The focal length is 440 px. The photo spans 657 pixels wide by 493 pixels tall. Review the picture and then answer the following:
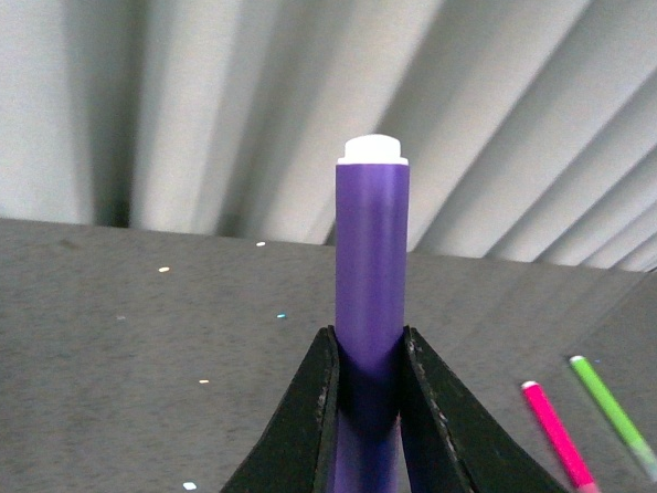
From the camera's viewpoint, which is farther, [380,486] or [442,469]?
[380,486]

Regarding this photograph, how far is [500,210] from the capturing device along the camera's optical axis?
0.540 metres

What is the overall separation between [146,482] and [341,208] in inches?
10.29

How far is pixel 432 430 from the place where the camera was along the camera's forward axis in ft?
0.228

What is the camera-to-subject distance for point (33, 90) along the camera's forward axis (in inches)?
11.76

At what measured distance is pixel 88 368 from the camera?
0.997 ft

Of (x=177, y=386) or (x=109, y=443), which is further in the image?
(x=177, y=386)

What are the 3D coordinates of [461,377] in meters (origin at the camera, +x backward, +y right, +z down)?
(-0.433, 0.130, 0.129)

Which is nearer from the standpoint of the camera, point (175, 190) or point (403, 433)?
point (403, 433)

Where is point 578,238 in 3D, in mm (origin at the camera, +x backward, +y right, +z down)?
(-639, 361, -12)

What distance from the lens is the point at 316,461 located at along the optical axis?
6.1 centimetres

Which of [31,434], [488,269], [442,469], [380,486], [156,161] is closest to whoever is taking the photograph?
[442,469]

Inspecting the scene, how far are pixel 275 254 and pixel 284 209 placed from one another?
0.048m

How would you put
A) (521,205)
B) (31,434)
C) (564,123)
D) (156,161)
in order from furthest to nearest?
(521,205), (564,123), (156,161), (31,434)

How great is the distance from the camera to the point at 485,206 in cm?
53.7

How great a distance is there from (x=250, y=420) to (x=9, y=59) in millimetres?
292

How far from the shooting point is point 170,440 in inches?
11.41

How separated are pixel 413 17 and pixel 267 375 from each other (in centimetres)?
29.1

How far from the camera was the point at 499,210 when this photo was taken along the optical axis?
1.773 ft

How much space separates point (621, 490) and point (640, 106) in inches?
15.02

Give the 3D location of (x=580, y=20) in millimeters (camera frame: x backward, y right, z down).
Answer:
(-380, 216, -194)

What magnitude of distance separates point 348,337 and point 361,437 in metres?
0.021

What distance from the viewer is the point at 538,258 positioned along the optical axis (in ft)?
2.166
